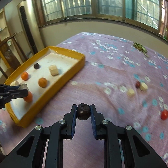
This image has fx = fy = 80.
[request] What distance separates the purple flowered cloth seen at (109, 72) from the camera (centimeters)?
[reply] 26.1
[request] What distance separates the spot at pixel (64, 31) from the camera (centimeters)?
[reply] 127.5
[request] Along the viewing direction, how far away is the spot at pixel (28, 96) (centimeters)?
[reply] 18.7
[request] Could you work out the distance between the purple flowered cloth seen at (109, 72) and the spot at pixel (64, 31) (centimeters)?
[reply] 148.8
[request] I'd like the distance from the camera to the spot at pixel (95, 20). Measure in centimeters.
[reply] 91.1
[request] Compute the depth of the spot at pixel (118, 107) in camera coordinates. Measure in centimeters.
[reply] 17.7
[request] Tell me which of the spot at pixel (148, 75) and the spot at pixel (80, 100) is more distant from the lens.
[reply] spot at pixel (148, 75)
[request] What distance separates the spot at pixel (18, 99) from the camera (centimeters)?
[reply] 20.6
